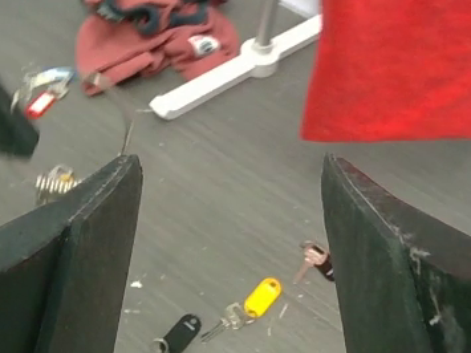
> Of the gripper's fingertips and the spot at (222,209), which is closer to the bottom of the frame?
The spot at (222,209)
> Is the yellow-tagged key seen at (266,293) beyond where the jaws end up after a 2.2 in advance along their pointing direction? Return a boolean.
True
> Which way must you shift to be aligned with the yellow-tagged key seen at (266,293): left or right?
Right
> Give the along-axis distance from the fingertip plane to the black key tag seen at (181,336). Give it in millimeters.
68 mm
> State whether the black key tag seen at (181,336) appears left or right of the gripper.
Left
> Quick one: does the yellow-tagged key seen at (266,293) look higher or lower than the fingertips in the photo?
Lower
